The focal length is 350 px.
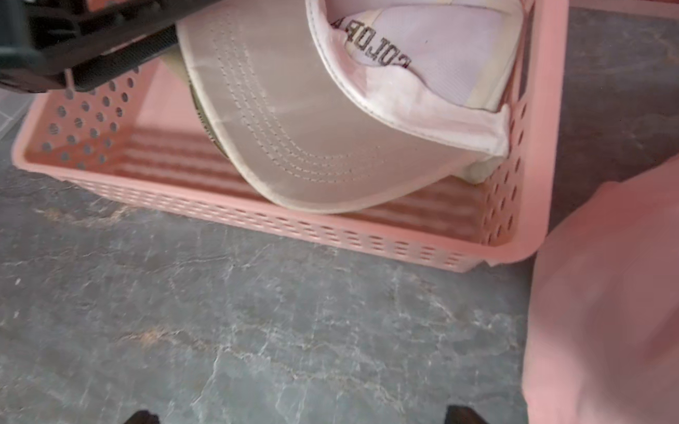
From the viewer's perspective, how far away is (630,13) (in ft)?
0.955

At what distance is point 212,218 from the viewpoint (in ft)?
0.890

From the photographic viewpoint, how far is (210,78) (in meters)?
0.175

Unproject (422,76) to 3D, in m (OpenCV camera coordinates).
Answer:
(0.047, -0.074, 0.217)

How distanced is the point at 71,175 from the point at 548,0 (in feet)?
0.993

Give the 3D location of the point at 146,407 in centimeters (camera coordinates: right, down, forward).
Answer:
(-14.6, 13.8, 24.1)

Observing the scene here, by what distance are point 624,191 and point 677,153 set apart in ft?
0.329

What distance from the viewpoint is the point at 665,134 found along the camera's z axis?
26.0 centimetres

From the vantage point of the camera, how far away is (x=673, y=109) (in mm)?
265

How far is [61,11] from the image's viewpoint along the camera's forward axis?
109mm

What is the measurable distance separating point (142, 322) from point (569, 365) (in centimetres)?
28.5

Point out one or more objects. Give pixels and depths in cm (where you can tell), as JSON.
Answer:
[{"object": "pink cap", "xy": [667, 330], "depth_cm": 14.8}, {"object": "pink perforated basket", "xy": [293, 229]}]

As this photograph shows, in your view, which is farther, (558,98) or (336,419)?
(336,419)

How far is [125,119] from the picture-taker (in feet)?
1.018

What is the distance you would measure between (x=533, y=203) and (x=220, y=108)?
0.518 ft

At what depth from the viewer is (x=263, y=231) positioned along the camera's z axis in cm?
27.2

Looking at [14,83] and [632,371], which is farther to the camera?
[632,371]

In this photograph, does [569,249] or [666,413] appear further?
[569,249]
